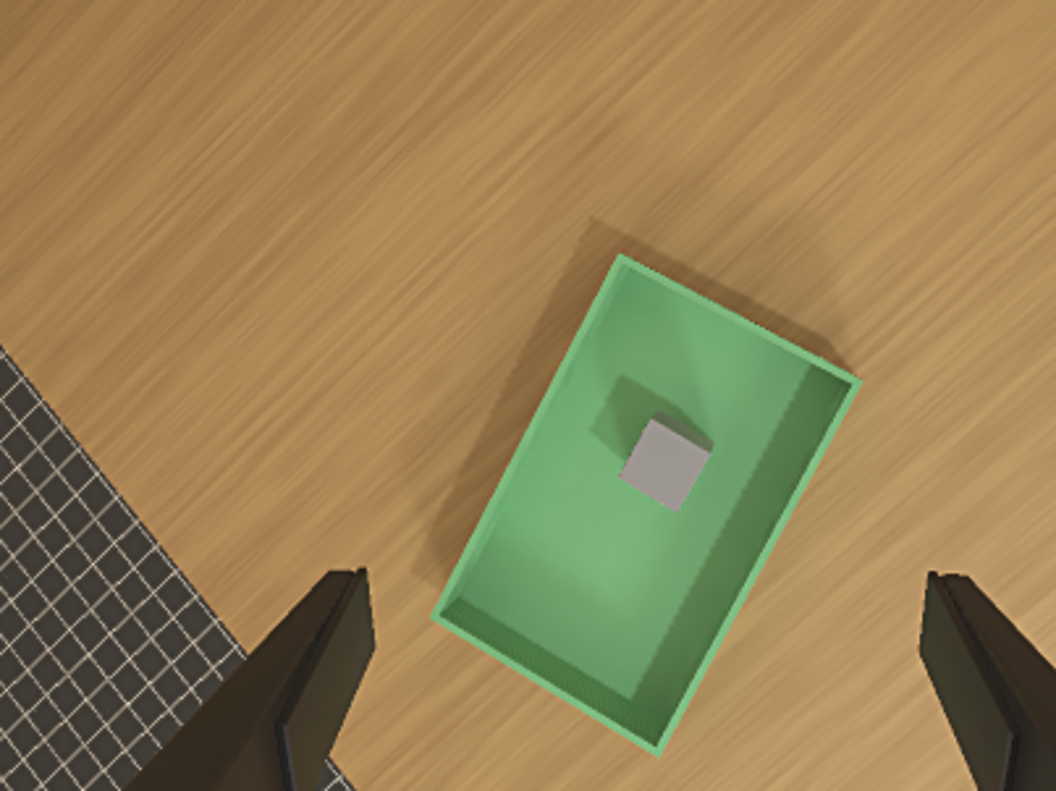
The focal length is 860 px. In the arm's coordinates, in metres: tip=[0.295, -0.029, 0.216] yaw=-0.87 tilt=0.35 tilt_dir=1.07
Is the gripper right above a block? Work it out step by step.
Block: pixel (666, 459)
Where the gripper would land: (717, 413)
Offset right in the image ≈ -0.023 m
Offset up in the image ≈ -0.018 m
Image right, in the arm's axes = (cos(yaw), sin(yaw)) = (cos(-0.87), sin(-0.87)) = (0.645, -0.764)
Image up, in the arm's axes = (-sin(yaw), cos(yaw)) = (0.764, 0.645)
Move = offset right * image right + offset up * image up = -0.023 * (0.645, -0.764) + (-0.018) * (0.764, 0.645) = (-0.029, 0.006) m
Goal = tip + move = (0.295, -0.029) + (-0.029, 0.006) = (0.266, -0.023) m
Length of the move = sqrt((-0.029)^2 + 0.006^2) = 0.030 m
Lined up (within 0.02 m)? 0.030 >= 0.02, so no
